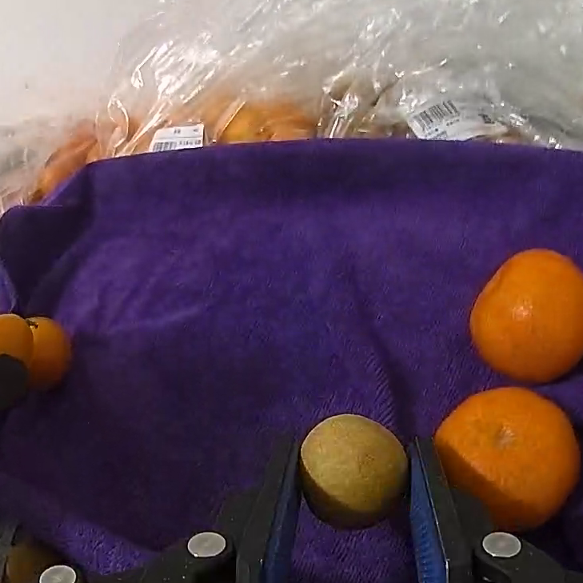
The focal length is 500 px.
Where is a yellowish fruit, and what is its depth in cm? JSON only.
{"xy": [354, 476], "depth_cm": 10.3}
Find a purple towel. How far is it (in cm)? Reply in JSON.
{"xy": [239, 296], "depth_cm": 21.6}
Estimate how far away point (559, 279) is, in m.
0.138
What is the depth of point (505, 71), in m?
0.241
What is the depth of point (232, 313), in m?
0.208
